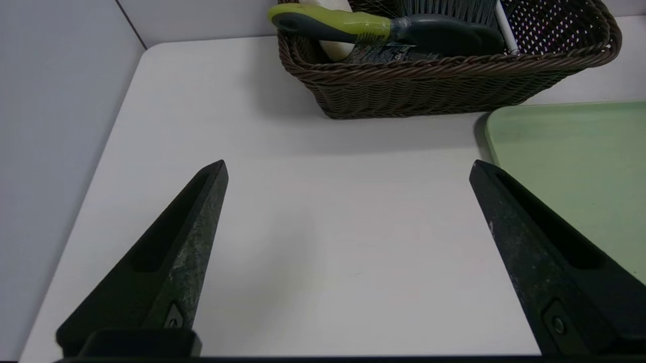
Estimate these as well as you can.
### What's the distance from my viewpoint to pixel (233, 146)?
0.365 m.

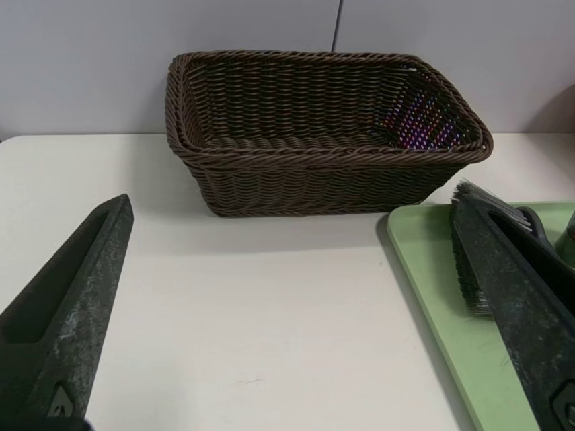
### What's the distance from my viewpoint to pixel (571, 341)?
0.078 m.

